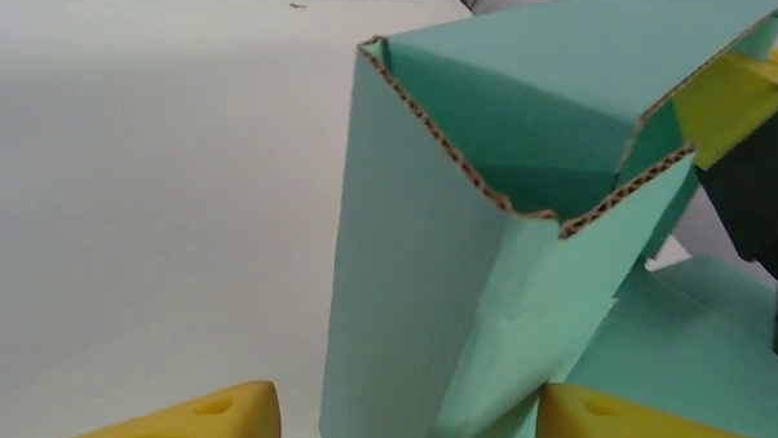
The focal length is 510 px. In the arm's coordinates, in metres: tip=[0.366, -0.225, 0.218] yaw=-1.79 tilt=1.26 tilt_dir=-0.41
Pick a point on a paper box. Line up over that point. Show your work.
Paper box: pixel (440, 284)
Going straight down, the gripper lands at: (420, 407)
Offset right in the picture: about -0.017 m (measured parallel to the ground, though from here the point appears right of the landing spot)
Offset up in the picture: about -0.001 m
Picture right, in the arm's axes = (cos(yaw), sin(yaw)) = (cos(-1.79), sin(-1.79)) = (-0.217, -0.976)
Picture up, in the arm's axes = (-sin(yaw), cos(yaw)) = (0.976, -0.217)
Move = offset right * picture right + offset up * picture up = -0.017 * (-0.217, -0.976) + (-0.001) * (0.976, -0.217) = (0.003, 0.017) m
New position = tip + move = (0.366, -0.225) + (0.003, 0.017) = (0.369, -0.208) m
Length of the move = sqrt(0.003^2 + 0.017^2) = 0.017 m
Lined up before the move (within 0.02 m)? 0.017 < 0.02, so yes
